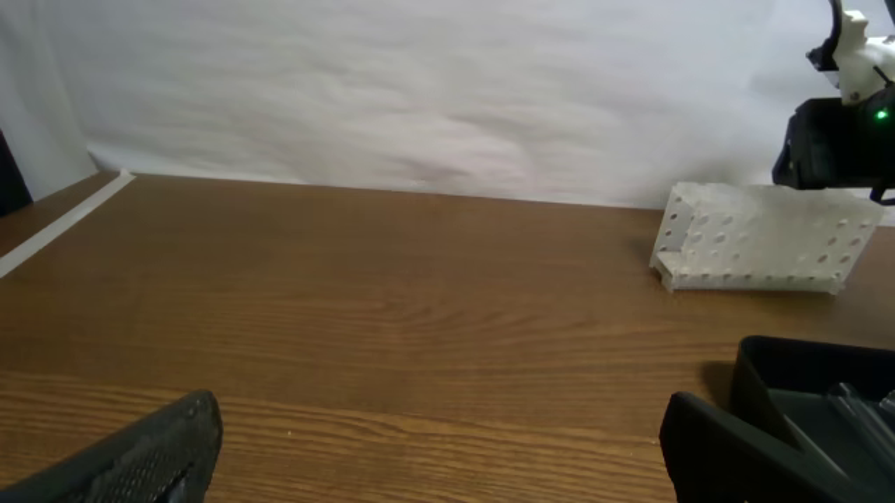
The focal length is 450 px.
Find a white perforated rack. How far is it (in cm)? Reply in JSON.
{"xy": [760, 236], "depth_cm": 42.1}
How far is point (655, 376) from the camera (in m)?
0.345
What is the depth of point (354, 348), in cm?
36.3
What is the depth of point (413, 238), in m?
0.525
